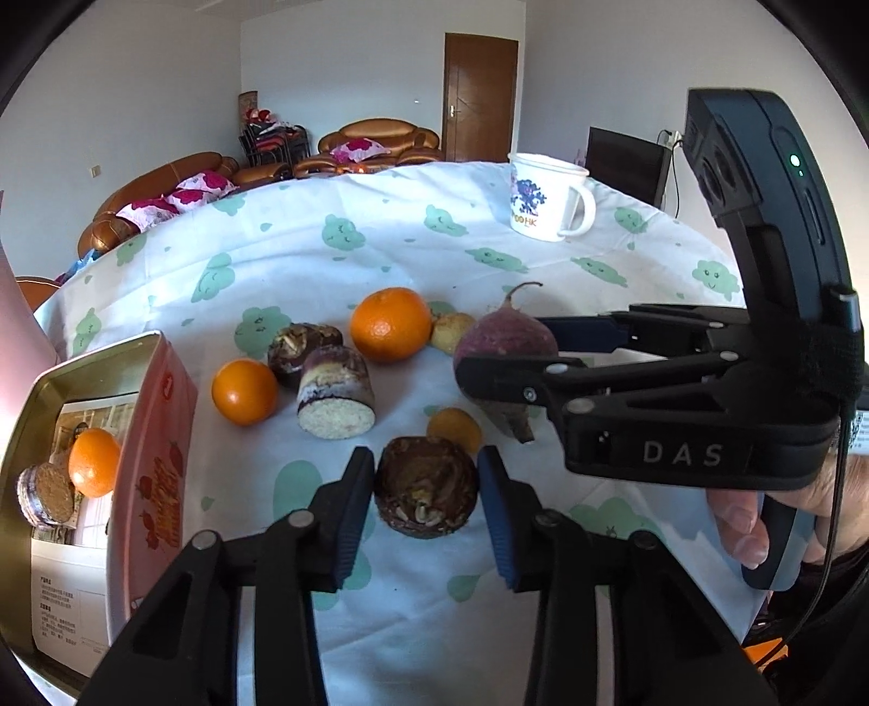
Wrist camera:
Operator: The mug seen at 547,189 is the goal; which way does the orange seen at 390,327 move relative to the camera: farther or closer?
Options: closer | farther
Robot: farther
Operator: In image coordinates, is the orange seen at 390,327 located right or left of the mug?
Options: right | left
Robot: left
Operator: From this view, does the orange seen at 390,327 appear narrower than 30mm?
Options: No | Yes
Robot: No
